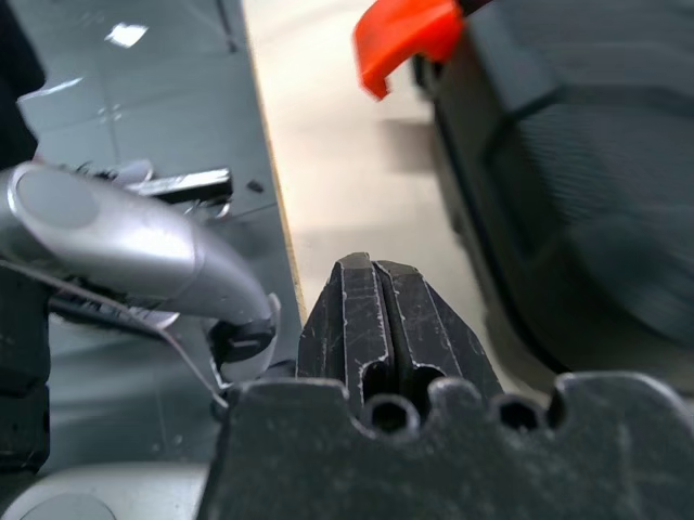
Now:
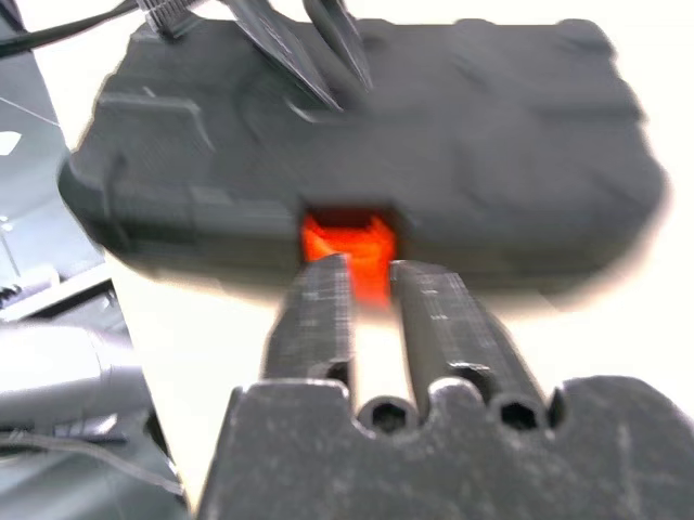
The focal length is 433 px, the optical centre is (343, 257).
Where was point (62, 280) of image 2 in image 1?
[156, 177]
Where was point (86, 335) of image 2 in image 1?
[188, 226]
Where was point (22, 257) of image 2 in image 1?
[125, 147]
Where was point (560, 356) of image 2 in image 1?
out of view
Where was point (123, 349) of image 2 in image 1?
[217, 250]
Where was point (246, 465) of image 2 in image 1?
on the gripper
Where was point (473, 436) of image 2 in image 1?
on the gripper
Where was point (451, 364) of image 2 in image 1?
on the gripper
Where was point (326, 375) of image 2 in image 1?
on the gripper
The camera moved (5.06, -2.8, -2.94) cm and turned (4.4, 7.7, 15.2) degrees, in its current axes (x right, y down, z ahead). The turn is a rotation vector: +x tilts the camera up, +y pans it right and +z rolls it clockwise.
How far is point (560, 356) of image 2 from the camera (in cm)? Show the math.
In image 1: out of view, so can't triangulate
Estimated depth ≈ 17.9 cm
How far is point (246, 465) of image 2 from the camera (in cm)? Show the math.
In image 1: it moves with the camera, so can't triangulate
Estimated depth ≈ 4.6 cm
